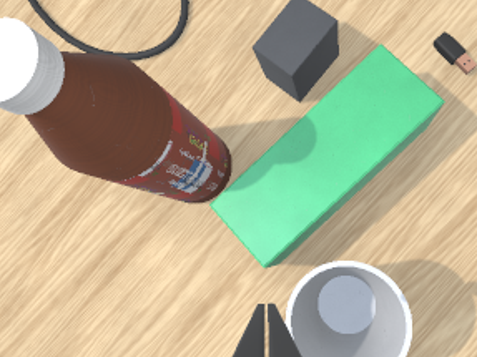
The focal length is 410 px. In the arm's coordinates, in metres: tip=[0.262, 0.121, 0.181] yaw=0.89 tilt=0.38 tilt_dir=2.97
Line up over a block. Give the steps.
Block: at (328, 156)
Spot straight below the gripper: (307, 276)
Gap right in the picture ≈ 0.019 m
Gap up in the picture ≈ 0.075 m
Picture right, in the arm's axes = (cos(yaw), sin(yaw)) = (cos(0.89), sin(0.89)) = (0.629, 0.777)
Picture up, in the arm's axes = (-sin(yaw), cos(yaw)) = (-0.777, 0.629)
Move = gap right × picture right + gap up × picture up = 0.019 × (0.629, 0.777) + 0.075 × (-0.777, 0.629) = (-0.046, 0.062) m
New position = tip + move = (0.262, 0.121) + (-0.046, 0.062) = (0.216, 0.183) m
Distance to move = √((-0.046)² + 0.062²) = 0.077 m
Lined up before the move (within 0.02 m)? 0.077 ≥ 0.02, so no
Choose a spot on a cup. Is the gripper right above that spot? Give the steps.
Cup: at (349, 324)
Spot straight below the gripper: (307, 276)
Gap right in the picture ≈ 0.028 m
Gap up in the picture ≈ -0.031 m
Picture right, in the arm's axes = (cos(yaw), sin(yaw)) = (cos(0.89), sin(0.89)) = (0.629, 0.777)
Picture up, in the arm's axes = (-sin(yaw), cos(yaw)) = (-0.777, 0.629)
Move = gap right × picture right + gap up × picture up = 0.028 × (0.629, 0.777) + (-0.031) × (-0.777, 0.629) = (0.042, 0.002) m
New position = tip + move = (0.262, 0.121) + (0.042, 0.002) = (0.304, 0.123) m
Distance to move = √(0.042² + 0.002²) = 0.042 m
Lined up (within 0.02 m)? 0.042 ≥ 0.02, so no
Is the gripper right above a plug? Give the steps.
Plug: at (454, 52)
Spot straight below the gripper: (307, 276)
Gap right in the picture ≈ 0.107 m
Gap up in the picture ≈ 0.156 m
Picture right, in the arm's axes = (cos(yaw), sin(yaw)) = (cos(0.89), sin(0.89)) = (0.629, 0.777)
Picture up, in the arm's axes = (-sin(yaw), cos(yaw)) = (-0.777, 0.629)
Move = gap right × picture right + gap up × picture up = 0.107 × (0.629, 0.777) + 0.156 × (-0.777, 0.629) = (-0.054, 0.181) m
New position = tip + move = (0.262, 0.121) + (-0.054, 0.181) = (0.208, 0.302) m
Distance to move = √((-0.054)² + 0.181²) = 0.189 m
Lined up (within 0.02 m)? 0.189 ≥ 0.02, so no
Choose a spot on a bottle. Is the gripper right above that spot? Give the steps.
Bottle: at (97, 113)
Spot straight below the gripper: (307, 276)
Gap right in the picture ≈ -0.070 m
Gap up in the picture ≈ 0.076 m
Picture right, in the arm's axes = (cos(yaw), sin(yaw)) = (cos(0.89), sin(0.89)) = (0.629, 0.777)
Picture up, in the arm's axes = (-sin(yaw), cos(yaw)) = (-0.777, 0.629)
Move = gap right × picture right + gap up × picture up = -0.070 × (0.629, 0.777) + 0.076 × (-0.777, 0.629) = (-0.103, -0.007) m
New position = tip + move = (0.262, 0.121) + (-0.103, -0.007) = (0.159, 0.114) m
Distance to move = √((-0.103)² + (-0.007)²) = 0.103 m
Lined up (within 0.02 m)? 0.103 ≥ 0.02, so no
